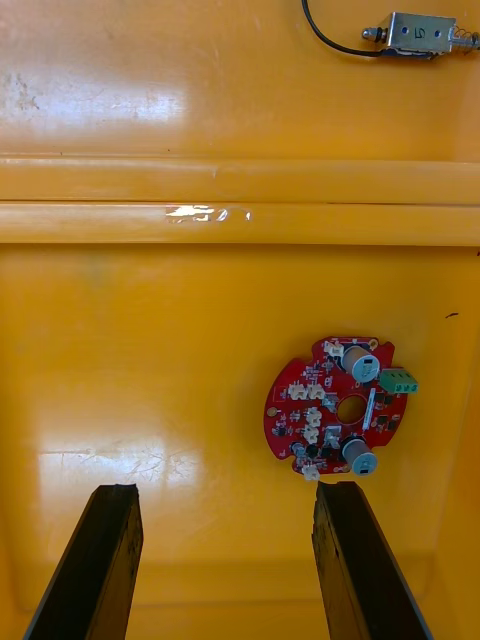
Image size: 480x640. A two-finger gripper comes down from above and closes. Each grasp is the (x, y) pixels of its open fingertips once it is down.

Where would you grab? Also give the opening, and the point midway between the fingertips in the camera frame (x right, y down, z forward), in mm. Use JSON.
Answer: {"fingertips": [[248, 411], [381, 451]], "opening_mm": 90, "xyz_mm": [53, 74, 240]}

